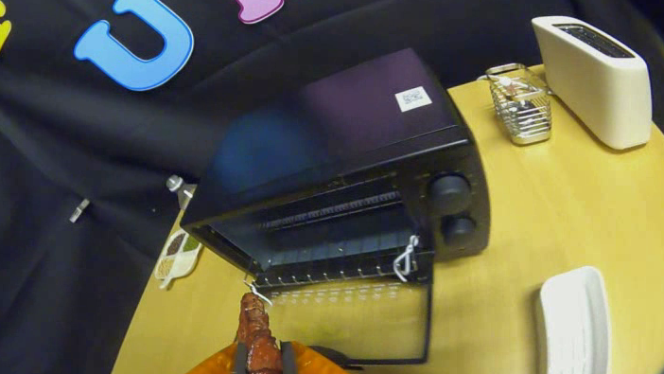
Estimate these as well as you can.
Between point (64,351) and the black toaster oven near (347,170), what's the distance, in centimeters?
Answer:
115.3 cm
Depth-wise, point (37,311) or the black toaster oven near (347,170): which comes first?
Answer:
The black toaster oven near (347,170)
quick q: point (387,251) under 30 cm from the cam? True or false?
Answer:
False
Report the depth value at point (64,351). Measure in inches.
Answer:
23.7 in
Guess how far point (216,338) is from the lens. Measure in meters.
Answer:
0.428 m
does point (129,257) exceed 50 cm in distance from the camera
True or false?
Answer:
True
